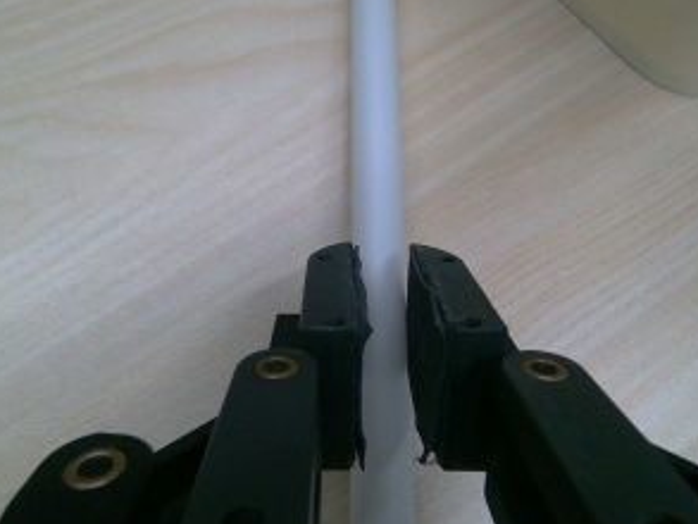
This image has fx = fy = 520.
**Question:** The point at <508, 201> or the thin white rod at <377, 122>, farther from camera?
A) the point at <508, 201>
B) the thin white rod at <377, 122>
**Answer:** A) the point at <508, 201>

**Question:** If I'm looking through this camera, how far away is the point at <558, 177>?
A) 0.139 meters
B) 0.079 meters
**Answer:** A) 0.139 meters

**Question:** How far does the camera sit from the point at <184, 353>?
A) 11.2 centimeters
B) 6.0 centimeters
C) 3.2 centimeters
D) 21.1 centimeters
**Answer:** A) 11.2 centimeters

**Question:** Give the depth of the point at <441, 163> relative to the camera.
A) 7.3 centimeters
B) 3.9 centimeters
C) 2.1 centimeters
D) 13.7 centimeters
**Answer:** D) 13.7 centimeters

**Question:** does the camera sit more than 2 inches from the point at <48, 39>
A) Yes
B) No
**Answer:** A) Yes

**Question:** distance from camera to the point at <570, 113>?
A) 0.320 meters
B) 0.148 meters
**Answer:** B) 0.148 meters

